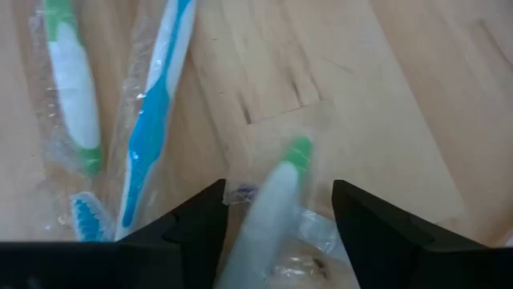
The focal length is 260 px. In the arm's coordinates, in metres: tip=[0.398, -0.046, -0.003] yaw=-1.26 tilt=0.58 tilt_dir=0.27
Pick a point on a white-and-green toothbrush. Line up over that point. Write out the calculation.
White-and-green toothbrush: at (268, 200)
Where the gripper would land: (282, 190)
Gap right in the image ≈ -0.005 m
Gap up in the image ≈ -0.004 m
Image right, in the arm's axes = (cos(yaw), sin(yaw)) = (cos(-1.26), sin(-1.26)) = (0.306, -0.952)
Image up, in the arm's axes = (-sin(yaw), cos(yaw)) = (0.952, 0.306)
Move = gap right * image right + gap up * image up = -0.005 * (0.306, -0.952) + (-0.004) * (0.952, 0.306) = (-0.005, 0.004) m
Goal = tip + move = (0.398, -0.046) + (-0.005, 0.004) = (0.393, -0.042) m
Length of the move = sqrt((-0.005)^2 + 0.004^2) = 0.006 m
Lined up before the move (within 0.02 m)? 0.006 < 0.02, so yes
